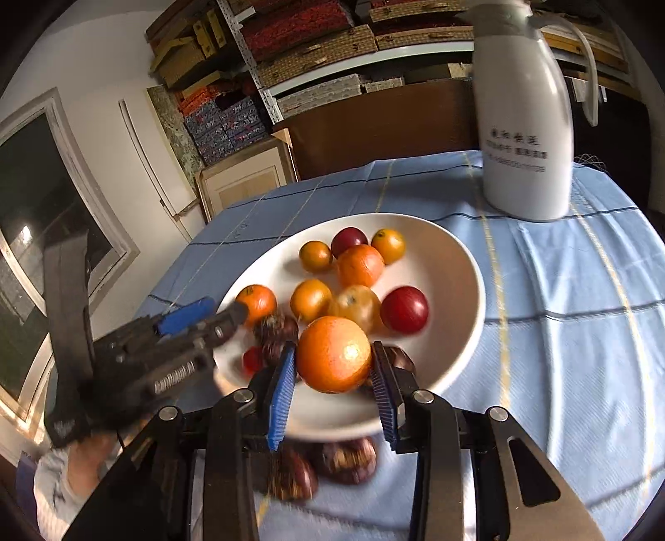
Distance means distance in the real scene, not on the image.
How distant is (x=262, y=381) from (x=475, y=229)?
0.289m

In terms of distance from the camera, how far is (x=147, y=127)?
919 millimetres

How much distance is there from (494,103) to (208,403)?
45.2 cm

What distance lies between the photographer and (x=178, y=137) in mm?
1129

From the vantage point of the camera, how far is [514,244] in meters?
0.232

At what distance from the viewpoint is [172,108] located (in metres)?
1.033

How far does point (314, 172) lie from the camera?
111.6 cm

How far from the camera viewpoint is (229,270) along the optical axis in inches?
15.38

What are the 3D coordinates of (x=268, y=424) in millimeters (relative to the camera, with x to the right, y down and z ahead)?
(-20, 43, 68)

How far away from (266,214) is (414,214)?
31.2 centimetres

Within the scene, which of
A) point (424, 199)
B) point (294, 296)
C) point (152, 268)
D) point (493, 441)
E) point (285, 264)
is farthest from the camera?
point (152, 268)

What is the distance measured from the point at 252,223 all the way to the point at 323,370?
18.12 inches

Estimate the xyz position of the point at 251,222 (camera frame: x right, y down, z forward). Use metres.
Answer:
(-0.173, -0.128, 0.506)

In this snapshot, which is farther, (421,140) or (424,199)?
(421,140)

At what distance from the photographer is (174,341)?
127 millimetres

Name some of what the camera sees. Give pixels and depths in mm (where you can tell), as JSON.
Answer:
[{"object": "blue tablecloth", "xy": [561, 354]}, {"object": "orange", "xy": [333, 354], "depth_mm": 103}, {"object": "white plate", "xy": [457, 333], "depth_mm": 166}]

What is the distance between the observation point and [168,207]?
1.159 meters

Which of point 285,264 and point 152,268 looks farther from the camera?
point 152,268
